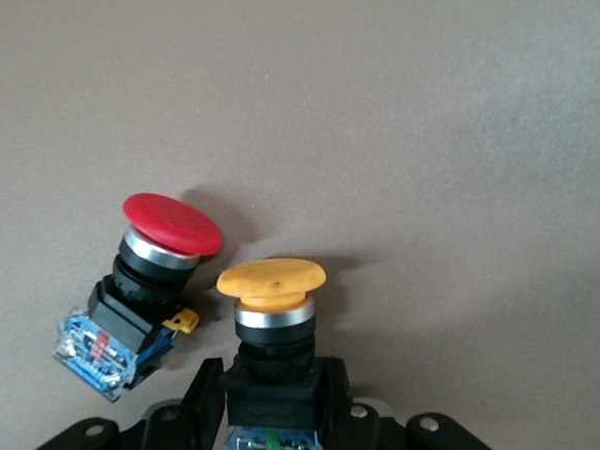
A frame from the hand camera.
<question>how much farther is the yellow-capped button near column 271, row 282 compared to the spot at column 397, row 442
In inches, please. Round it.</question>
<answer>1 inch.</answer>
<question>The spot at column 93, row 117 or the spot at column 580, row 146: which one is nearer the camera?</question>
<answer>The spot at column 580, row 146.</answer>
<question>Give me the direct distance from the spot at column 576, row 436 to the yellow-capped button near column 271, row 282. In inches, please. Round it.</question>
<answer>5 inches.</answer>
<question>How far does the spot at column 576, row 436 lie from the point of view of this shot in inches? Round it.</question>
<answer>5 inches.</answer>
